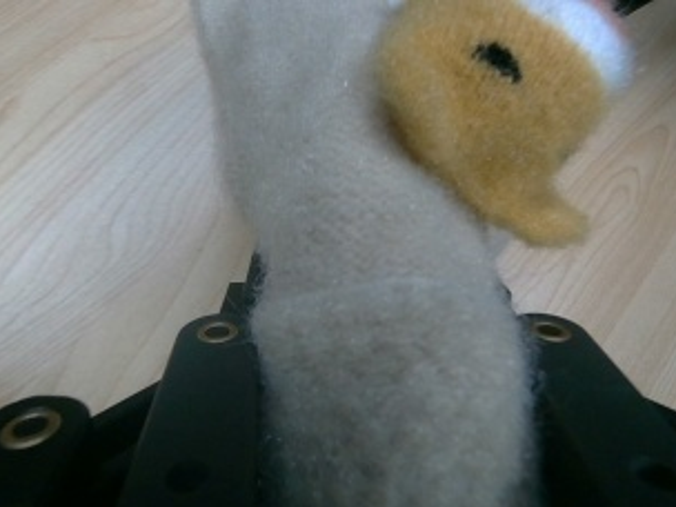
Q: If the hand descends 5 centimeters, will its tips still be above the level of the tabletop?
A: yes
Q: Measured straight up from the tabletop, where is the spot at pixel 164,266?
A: 0.0 centimeters
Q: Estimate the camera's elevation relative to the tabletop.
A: 20.7 centimeters
